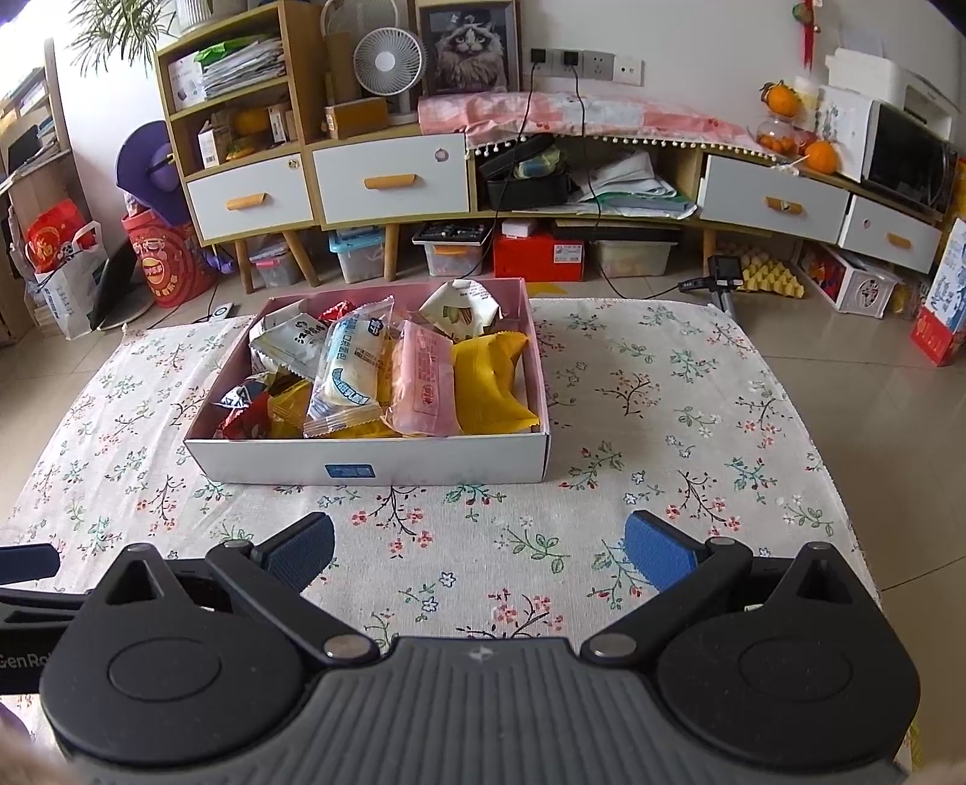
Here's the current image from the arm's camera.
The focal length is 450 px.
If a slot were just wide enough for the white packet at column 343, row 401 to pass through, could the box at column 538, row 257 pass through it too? no
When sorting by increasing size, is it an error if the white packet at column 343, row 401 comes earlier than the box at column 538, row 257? no
